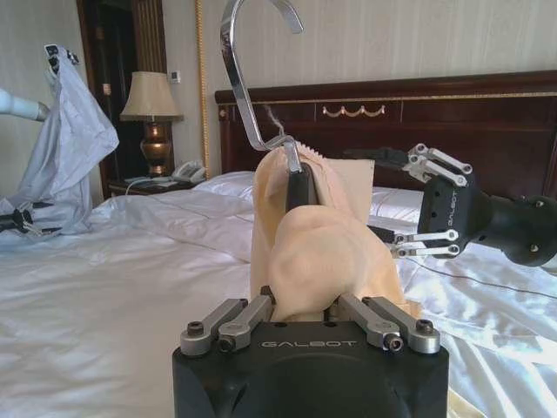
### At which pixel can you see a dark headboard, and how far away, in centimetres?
(x=392, y=113), 171 cm

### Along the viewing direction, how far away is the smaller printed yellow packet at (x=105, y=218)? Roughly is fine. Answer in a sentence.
This photo doesn't show any smaller printed yellow packet.

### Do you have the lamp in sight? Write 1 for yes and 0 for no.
1

